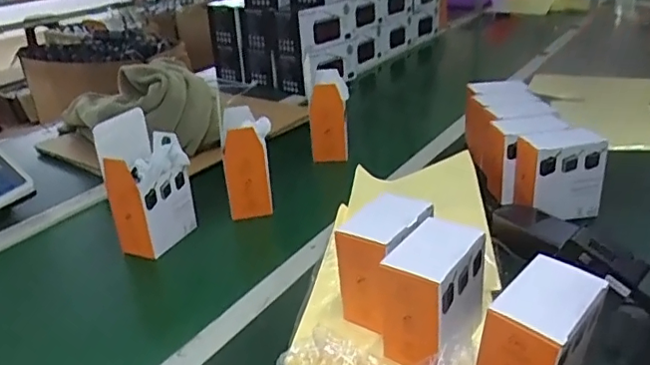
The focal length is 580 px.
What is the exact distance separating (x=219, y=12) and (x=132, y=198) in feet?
2.75

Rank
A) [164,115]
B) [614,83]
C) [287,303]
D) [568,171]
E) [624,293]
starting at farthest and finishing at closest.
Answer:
[614,83] → [164,115] → [568,171] → [287,303] → [624,293]

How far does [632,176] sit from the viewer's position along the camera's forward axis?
3.402ft

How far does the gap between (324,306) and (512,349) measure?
0.26m

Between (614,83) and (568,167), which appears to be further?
(614,83)

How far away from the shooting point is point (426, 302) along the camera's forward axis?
1.684ft

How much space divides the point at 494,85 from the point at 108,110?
2.258ft

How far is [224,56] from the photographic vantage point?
156.5cm

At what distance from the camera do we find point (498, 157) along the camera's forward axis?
87.8 centimetres

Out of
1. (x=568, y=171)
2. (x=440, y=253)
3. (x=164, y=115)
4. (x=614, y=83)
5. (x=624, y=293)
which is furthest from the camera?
(x=614, y=83)

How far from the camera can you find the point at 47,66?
2.33m

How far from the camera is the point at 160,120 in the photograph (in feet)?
3.35

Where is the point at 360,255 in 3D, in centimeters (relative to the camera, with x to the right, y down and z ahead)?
(3.5, 7.3, 57.8)

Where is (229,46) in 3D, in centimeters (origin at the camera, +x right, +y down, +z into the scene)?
(-25.1, -35.9, 152.6)

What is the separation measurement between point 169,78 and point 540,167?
63.1 cm

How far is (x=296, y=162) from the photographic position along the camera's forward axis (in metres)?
1.08

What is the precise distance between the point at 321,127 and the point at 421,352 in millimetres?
573

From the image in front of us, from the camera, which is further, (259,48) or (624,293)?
(259,48)

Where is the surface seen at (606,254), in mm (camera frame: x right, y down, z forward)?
(286, 73, 588)

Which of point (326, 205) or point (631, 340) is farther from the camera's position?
point (326, 205)

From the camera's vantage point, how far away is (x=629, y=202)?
1.08 meters

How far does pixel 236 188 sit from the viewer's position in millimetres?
870

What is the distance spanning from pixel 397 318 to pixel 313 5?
1.06m
